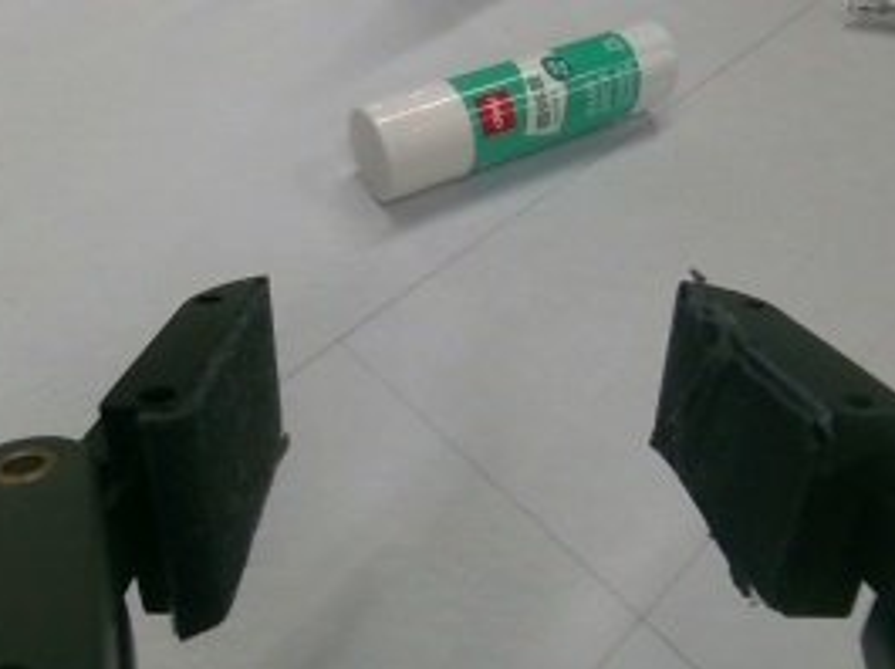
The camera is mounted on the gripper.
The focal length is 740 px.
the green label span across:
0.02 m
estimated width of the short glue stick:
0.02 m
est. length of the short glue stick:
0.10 m
